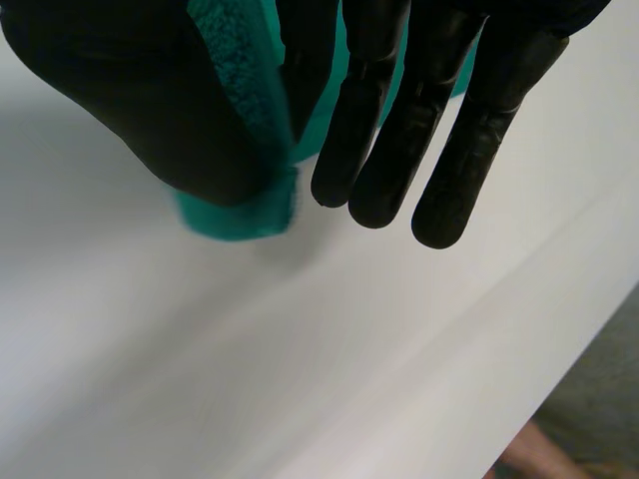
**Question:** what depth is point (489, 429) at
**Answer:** approx. 52.1 centimetres

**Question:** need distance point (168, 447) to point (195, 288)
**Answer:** approx. 14.3 centimetres

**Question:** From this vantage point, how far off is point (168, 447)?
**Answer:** approx. 34.2 centimetres

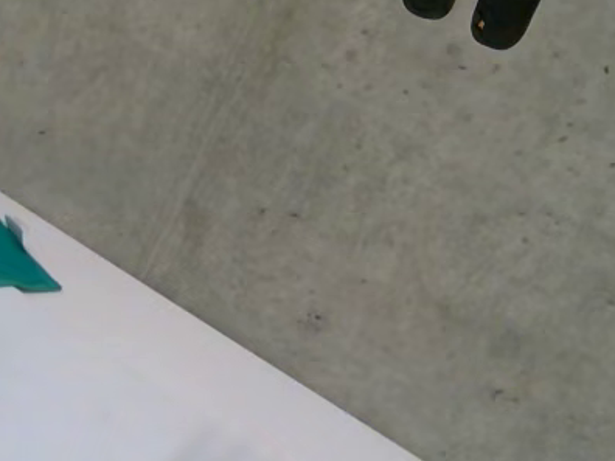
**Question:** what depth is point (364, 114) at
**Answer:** approx. 66.4 centimetres

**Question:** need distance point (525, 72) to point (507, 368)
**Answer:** approx. 30.4 centimetres

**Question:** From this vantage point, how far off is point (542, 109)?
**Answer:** approx. 62.6 centimetres

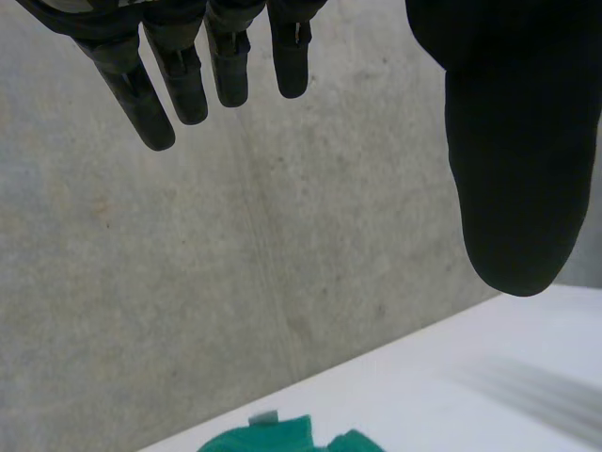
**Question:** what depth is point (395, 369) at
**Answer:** approx. 66.3 centimetres

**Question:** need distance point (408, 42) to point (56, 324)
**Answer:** approx. 88.3 centimetres

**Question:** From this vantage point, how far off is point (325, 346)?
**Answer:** approx. 73.6 centimetres

